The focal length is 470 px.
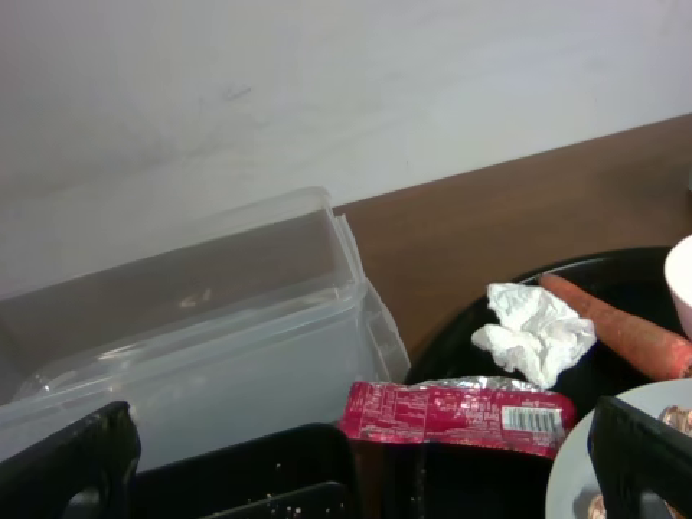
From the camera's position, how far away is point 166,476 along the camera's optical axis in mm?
267

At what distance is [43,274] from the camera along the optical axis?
0.640 meters

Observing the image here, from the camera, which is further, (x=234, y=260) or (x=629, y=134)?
(x=629, y=134)

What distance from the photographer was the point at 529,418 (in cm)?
26.3

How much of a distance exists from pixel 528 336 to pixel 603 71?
18.08 inches

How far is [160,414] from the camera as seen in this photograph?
263mm

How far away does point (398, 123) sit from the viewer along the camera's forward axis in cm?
59.3

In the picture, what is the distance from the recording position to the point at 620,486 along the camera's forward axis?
0.082 meters

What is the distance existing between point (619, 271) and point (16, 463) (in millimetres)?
391

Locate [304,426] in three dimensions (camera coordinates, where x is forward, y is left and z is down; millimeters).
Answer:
(264, 23, 94)

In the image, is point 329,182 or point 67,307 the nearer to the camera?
point 67,307

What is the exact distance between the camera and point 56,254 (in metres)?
0.629

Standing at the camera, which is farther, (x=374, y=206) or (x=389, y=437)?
(x=374, y=206)

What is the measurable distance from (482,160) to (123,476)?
610mm

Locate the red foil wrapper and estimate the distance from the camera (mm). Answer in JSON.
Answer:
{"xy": [460, 415], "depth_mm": 264}

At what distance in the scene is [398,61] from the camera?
55.9 centimetres

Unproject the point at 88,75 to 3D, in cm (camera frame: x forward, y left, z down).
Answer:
(53.4, 28.8, -20.6)

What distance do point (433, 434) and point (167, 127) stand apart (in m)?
0.480
